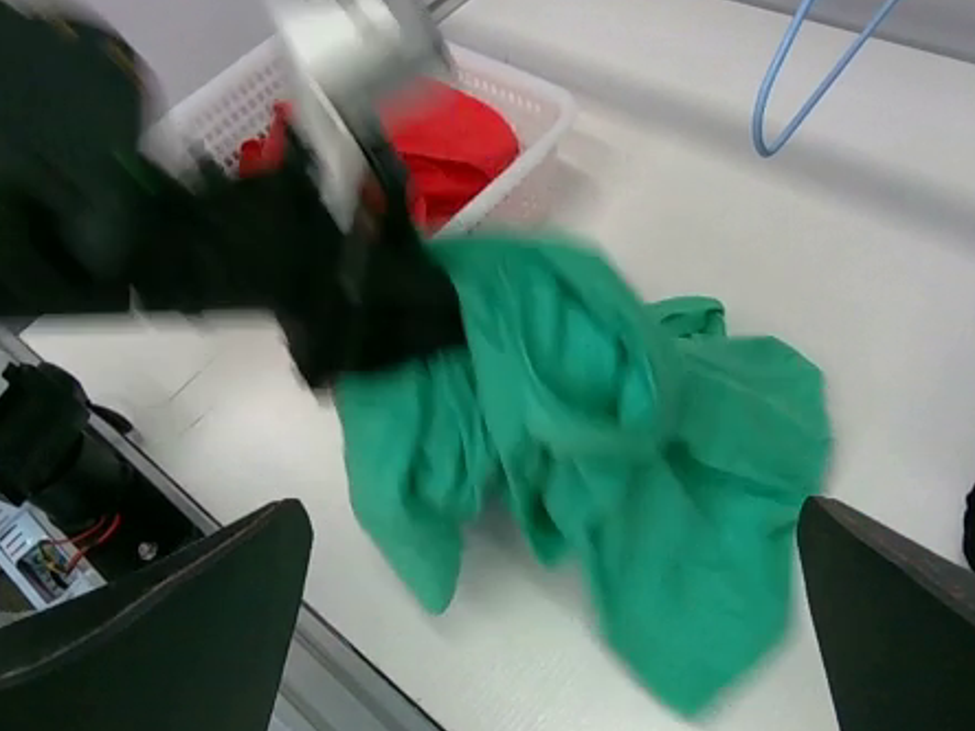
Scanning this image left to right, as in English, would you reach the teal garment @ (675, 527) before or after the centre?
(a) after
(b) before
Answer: a
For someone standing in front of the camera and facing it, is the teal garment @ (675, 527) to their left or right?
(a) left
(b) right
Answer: a
